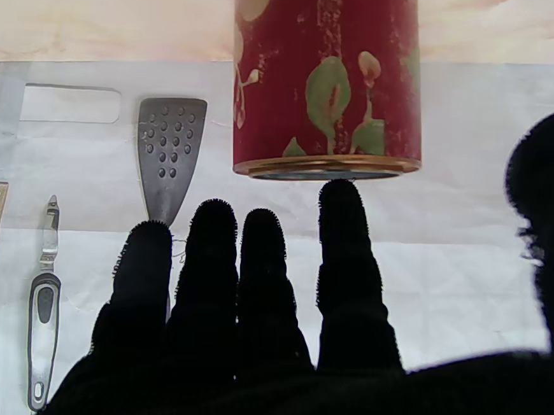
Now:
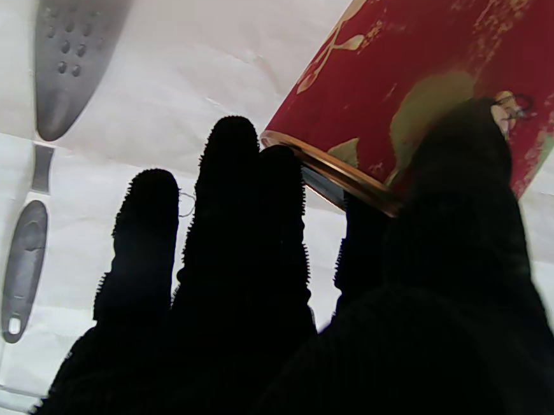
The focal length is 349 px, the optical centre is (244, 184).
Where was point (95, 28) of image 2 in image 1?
[181, 139]
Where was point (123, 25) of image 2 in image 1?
[202, 133]
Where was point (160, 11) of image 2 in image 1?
[227, 116]
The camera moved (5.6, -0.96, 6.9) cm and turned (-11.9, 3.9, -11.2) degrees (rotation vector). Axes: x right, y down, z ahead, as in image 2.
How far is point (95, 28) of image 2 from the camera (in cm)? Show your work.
In image 1: (181, 139)
Lens distortion: small
Without the rotation = (181, 139) rotated by (11.9, -3.9, 11.2) degrees = (170, 46)
Disparity in x = 170 - 95 = 75 px
Pixels from centre = 170 - 244 = -74 px
Depth = (focal length × move right - pixels from centre × move ahead) / disparity = (349 × 5.6 - (-74) × 6.9) / 75 = (1954.4 - (-510.6)) / 75 = 2465 / 75 = 32.9 cm
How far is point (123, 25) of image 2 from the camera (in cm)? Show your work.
In image 1: (202, 133)
Lens distortion: small
Without the rotation = (202, 133) rotated by (11.9, -3.9, 11.2) degrees = (194, 45)
Disparity in x = 194 - 123 = 71 px
Pixels from centre = 194 - 244 = -50 px
Depth = (focal length × move right - pixels from centre × move ahead) / disparity = (349 × 5.6 - (-50) × 6.9) / 71 = (1954.4 - (-345)) / 71 = 2299.4 / 71 = 32.4 cm
